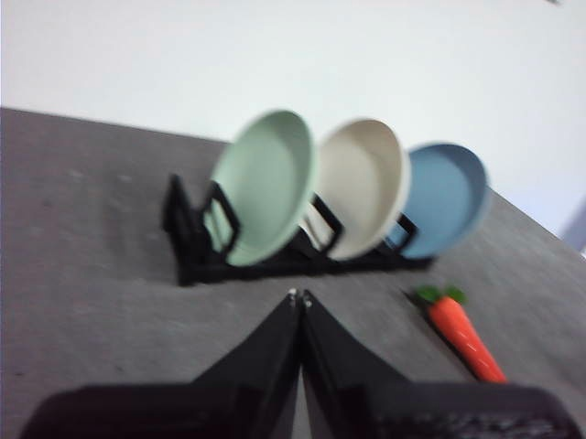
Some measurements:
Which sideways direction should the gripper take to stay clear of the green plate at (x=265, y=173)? Right.
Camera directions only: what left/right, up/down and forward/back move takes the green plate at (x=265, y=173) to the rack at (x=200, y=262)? 7.0 cm to the left, 10.9 cm down, 5.8 cm back.
